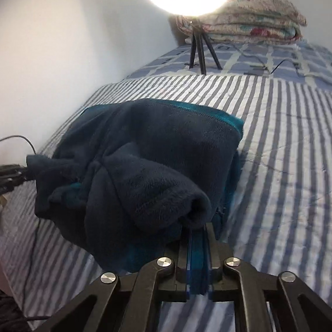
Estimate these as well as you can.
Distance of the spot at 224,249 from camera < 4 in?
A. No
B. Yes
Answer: B.
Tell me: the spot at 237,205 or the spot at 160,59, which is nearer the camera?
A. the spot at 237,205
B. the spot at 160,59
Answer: A.
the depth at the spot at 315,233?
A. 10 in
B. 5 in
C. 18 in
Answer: B.
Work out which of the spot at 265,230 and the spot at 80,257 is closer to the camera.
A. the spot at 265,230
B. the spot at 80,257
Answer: A.
